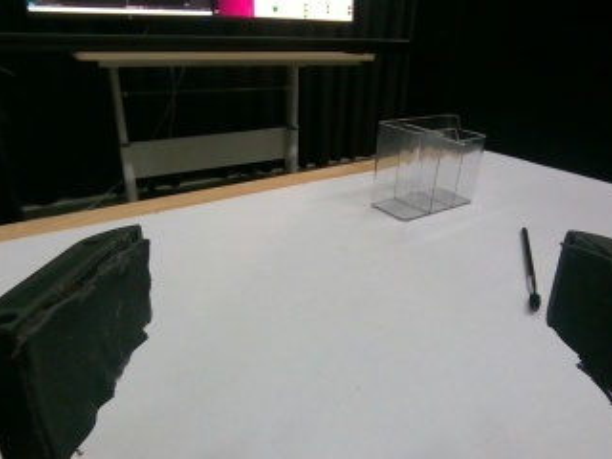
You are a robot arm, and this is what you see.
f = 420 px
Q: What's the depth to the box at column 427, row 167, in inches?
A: around 17.9 inches
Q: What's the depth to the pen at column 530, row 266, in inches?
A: around 14.8 inches
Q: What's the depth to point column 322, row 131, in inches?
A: around 99.2 inches
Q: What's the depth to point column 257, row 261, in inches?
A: around 14.9 inches
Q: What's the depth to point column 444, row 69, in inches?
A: around 42.7 inches
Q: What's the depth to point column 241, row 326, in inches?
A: around 11.7 inches
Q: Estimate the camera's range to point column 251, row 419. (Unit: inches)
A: around 8.8 inches
